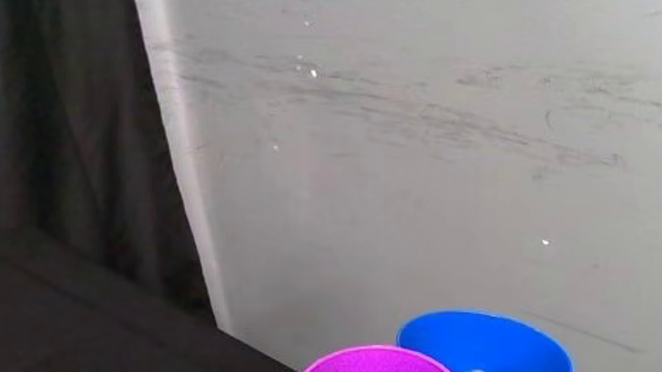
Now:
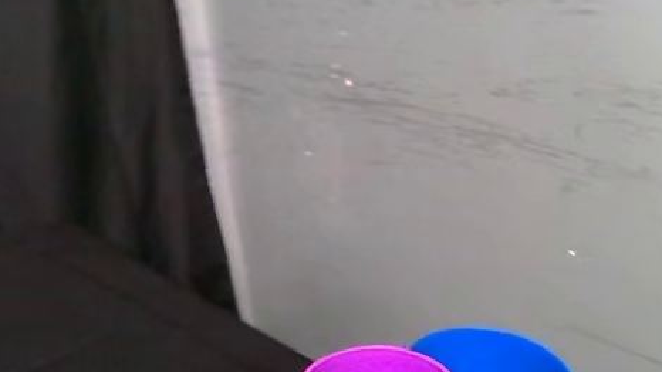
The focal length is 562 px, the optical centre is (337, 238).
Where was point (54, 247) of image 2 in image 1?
[13, 254]
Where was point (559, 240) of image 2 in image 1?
[531, 230]
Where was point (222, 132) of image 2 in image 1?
[188, 128]
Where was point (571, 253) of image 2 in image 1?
[544, 242]
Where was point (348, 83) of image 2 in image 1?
[314, 74]
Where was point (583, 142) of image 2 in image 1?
[552, 130]
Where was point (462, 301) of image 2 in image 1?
[437, 294]
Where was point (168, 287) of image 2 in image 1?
[132, 292]
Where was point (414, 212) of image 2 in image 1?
[385, 205]
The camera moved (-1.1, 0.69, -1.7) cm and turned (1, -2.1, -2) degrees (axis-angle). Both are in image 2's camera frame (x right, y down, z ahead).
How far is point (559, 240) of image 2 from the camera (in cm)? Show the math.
Same point in image 1: (531, 230)
Lens distortion: small
Corrected for the turn = (531, 230) rotated by (-1, 2.1, 2) degrees = (554, 247)
Disparity in y = 247 - 240 = 7 px, too small to triangulate
Estimated depth: about 58.7 cm
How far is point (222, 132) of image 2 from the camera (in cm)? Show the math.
Same point in image 1: (188, 128)
Lens distortion: small
Corrected for the turn = (188, 128) rotated by (-1, 2.1, 2) degrees = (214, 134)
Disparity in x = 214 - 222 = -8 px, too small to triangulate
Estimated depth: about 96.4 cm
